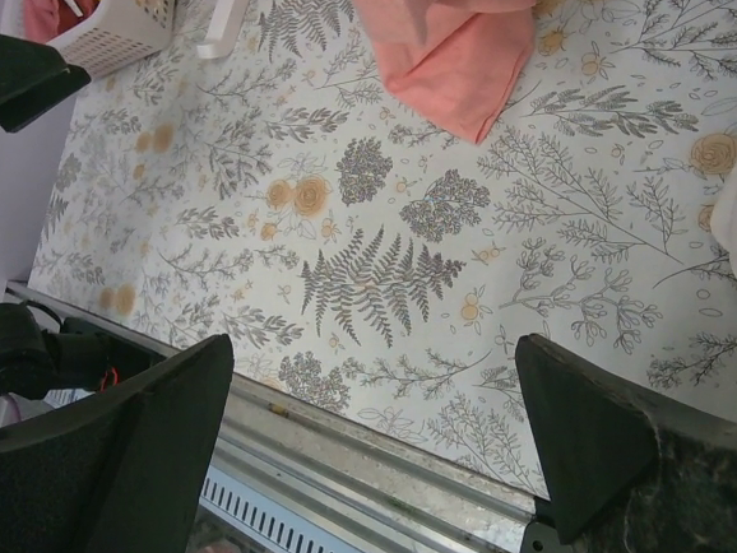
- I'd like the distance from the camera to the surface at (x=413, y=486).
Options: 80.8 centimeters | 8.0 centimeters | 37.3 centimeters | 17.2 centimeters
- 37.3 centimeters
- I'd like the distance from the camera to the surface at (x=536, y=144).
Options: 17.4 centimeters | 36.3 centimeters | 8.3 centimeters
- 36.3 centimeters
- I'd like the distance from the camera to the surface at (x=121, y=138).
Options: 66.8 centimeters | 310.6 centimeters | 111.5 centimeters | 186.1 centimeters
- 66.8 centimeters
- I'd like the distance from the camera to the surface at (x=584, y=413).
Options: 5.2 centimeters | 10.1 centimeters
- 10.1 centimeters
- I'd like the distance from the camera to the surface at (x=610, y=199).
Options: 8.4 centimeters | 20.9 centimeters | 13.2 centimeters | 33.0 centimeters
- 33.0 centimeters
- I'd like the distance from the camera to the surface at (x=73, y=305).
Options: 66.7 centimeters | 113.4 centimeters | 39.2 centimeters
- 66.7 centimeters
